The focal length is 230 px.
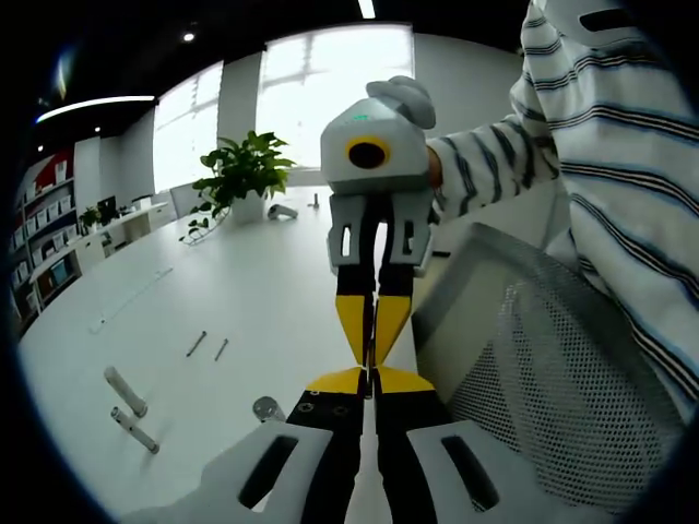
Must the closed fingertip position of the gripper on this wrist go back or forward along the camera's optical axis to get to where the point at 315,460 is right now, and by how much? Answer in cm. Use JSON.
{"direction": "back", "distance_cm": 7.2}

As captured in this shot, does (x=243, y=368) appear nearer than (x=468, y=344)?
Yes

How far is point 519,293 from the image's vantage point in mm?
191

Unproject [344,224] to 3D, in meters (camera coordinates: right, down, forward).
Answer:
(-0.015, -0.032, 0.172)

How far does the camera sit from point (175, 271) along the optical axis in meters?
0.428

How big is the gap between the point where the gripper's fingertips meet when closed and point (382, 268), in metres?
0.070

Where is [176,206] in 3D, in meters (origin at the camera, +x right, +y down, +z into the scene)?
(-1.306, -0.412, 1.162)

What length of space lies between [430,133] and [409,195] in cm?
229.7

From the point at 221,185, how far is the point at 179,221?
544 millimetres

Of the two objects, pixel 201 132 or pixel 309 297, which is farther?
pixel 201 132

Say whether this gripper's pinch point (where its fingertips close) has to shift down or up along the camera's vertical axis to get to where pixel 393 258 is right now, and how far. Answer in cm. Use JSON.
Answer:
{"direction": "up", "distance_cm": 6.4}

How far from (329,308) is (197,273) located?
0.340 metres

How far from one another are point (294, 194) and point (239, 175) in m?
0.710

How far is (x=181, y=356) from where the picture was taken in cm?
21.5

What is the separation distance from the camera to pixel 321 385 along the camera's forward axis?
90 mm

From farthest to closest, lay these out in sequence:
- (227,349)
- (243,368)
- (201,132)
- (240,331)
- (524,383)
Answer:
(201,132), (240,331), (227,349), (243,368), (524,383)

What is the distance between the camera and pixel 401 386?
0.089m

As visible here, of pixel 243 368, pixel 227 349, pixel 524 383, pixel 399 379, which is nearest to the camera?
pixel 399 379

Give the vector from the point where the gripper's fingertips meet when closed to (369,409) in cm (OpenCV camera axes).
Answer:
(0.1, 7.8, 7.2)

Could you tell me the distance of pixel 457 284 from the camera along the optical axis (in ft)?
0.909

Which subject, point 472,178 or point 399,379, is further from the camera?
point 472,178

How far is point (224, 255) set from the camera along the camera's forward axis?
51.6cm

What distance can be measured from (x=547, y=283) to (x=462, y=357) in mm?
136

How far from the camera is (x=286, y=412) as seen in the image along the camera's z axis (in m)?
0.180

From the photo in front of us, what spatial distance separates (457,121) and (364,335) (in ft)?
8.047

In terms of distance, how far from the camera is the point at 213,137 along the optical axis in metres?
2.269

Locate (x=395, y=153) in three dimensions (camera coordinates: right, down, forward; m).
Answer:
(0.020, -0.071, 0.131)
